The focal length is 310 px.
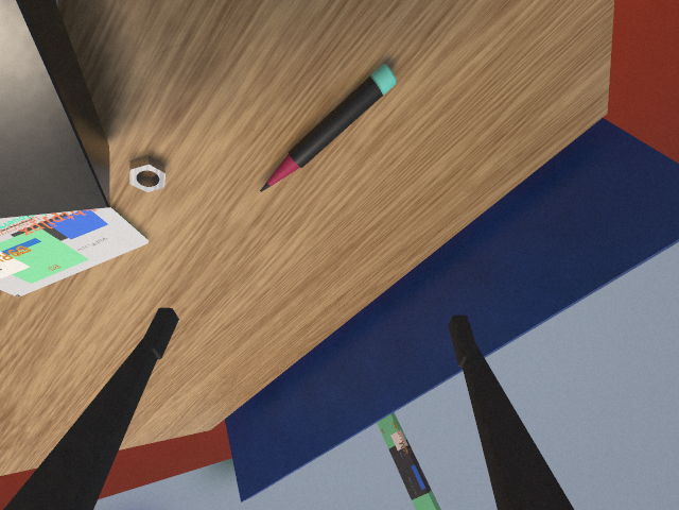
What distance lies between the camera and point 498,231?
1.308 ft

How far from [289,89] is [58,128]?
0.349 ft

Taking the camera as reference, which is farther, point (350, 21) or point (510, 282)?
point (510, 282)

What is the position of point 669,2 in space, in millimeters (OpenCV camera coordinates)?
(1279, -975, 1218)

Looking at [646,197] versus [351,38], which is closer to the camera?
[351,38]

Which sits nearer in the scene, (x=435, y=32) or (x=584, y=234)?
(x=435, y=32)

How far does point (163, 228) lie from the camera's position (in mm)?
208

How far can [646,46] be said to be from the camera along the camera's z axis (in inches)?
53.45

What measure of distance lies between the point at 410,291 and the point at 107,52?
0.40 metres

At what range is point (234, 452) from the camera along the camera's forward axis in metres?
0.60

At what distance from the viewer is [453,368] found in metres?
0.40

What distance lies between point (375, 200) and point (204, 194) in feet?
0.46

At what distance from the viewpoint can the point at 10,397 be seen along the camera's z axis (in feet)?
0.91

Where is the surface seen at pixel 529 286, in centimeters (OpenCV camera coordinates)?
(22.0, 3.6, 36.4)

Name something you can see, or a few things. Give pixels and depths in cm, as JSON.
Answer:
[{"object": "block", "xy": [47, 118], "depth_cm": 9.9}, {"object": "marker", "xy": [335, 122], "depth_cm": 18.6}, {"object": "card", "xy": [61, 245], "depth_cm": 18.4}, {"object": "nut", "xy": [143, 181], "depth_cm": 17.3}]

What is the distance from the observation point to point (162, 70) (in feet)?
0.47

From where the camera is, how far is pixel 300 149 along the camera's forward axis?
192mm

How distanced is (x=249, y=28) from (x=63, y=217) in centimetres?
14.0
